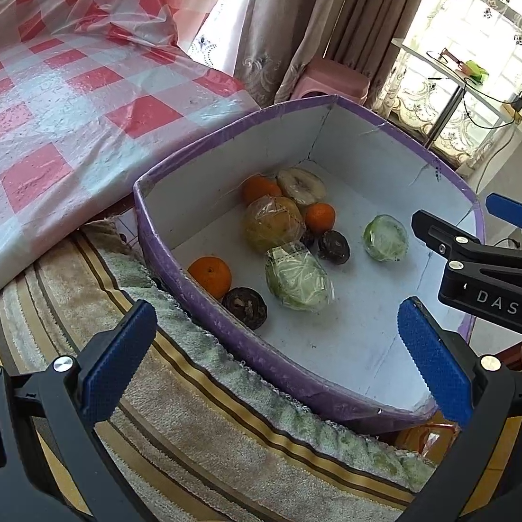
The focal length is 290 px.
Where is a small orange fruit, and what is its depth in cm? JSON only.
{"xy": [211, 272], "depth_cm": 24.9}
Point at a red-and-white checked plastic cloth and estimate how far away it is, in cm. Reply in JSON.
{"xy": [48, 82], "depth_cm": 24.0}
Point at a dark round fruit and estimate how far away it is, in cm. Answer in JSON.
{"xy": [242, 302], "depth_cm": 24.6}
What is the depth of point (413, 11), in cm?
105.1
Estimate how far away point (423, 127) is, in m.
1.673
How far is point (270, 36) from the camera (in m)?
0.952
